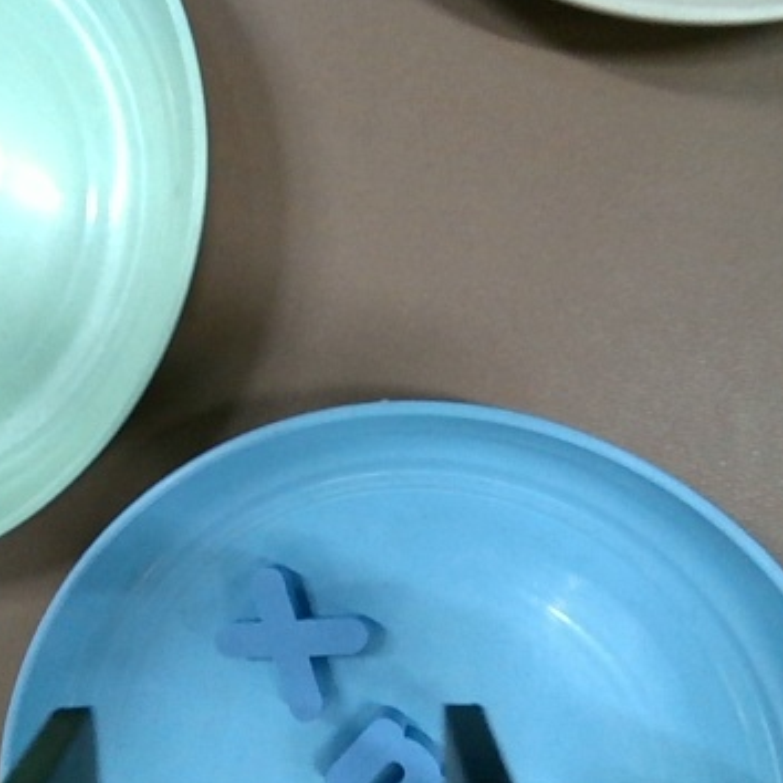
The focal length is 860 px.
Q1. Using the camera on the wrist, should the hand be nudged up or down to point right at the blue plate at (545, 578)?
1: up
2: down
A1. 1

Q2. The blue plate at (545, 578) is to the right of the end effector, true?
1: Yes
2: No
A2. 1

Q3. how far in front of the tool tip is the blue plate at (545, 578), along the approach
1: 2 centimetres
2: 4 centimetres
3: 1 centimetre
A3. 2

